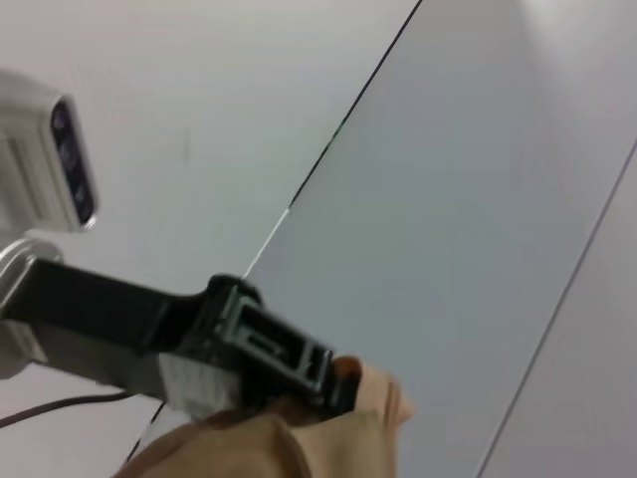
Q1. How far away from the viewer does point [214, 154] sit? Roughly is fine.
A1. 74 centimeters

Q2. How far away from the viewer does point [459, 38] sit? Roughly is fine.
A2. 82 centimeters

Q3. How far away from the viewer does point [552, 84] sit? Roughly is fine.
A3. 69 centimeters

